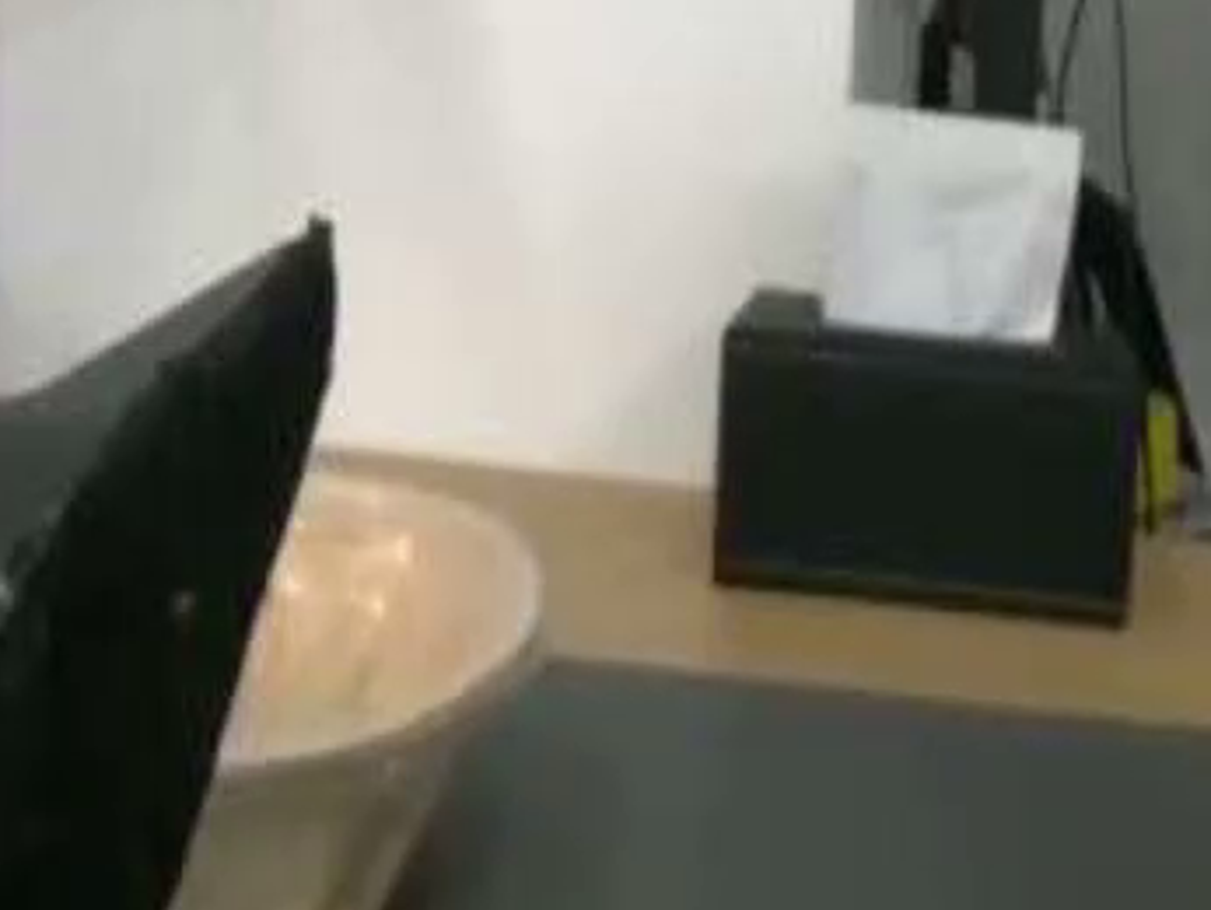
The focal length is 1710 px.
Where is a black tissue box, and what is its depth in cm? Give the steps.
Location: (908, 467)
Edges: (718, 434), (1136, 477)
Apparent size = sqrt((1136 - 718)^2 + (477 - 434)^2) = 420 px
Real size: about 19.5 cm
Distance from the camera = focal length * real size / apparent size = 1710 * 19.5 / 420 = 79.4 cm
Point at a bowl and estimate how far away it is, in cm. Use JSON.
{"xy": [393, 642], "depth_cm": 58.3}
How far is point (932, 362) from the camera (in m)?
0.80
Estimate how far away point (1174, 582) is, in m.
0.86
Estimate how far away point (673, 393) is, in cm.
97.1
